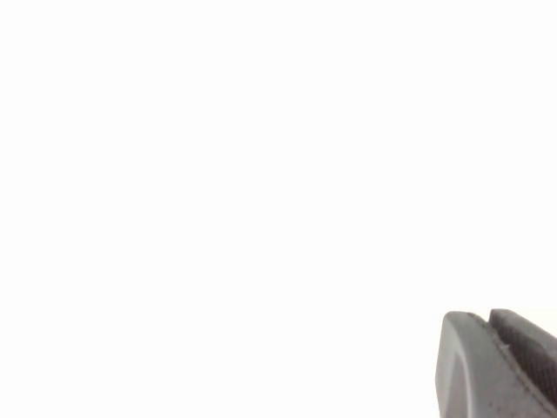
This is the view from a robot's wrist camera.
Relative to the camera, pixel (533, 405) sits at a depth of 8 cm.
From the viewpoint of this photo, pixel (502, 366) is 9 cm away.
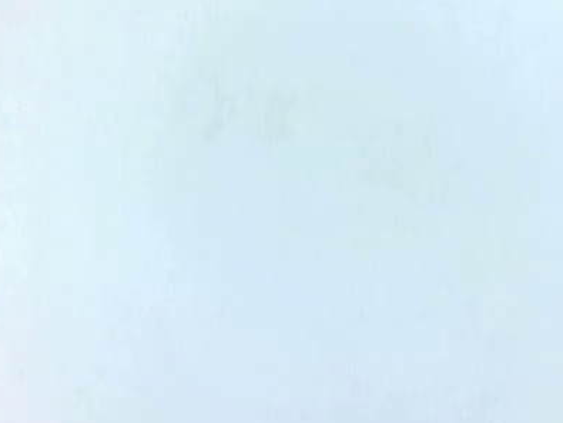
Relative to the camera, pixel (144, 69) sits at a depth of 31 cm.
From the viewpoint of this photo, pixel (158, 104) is 31 cm away.
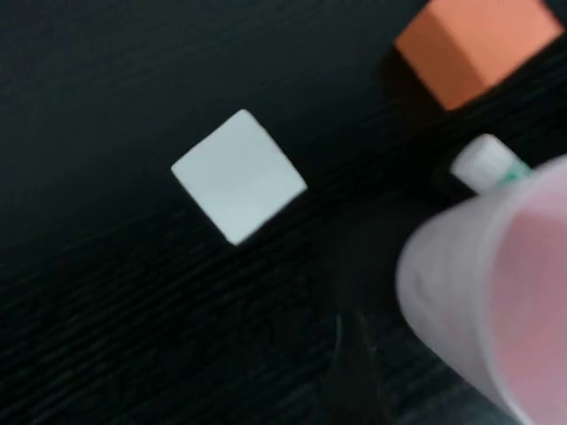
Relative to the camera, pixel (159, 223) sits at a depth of 21 cm.
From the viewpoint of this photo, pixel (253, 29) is 23 cm away.
